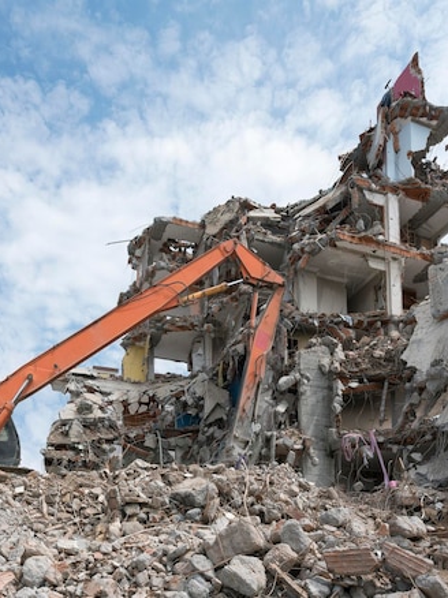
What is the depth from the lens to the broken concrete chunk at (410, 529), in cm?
727.0
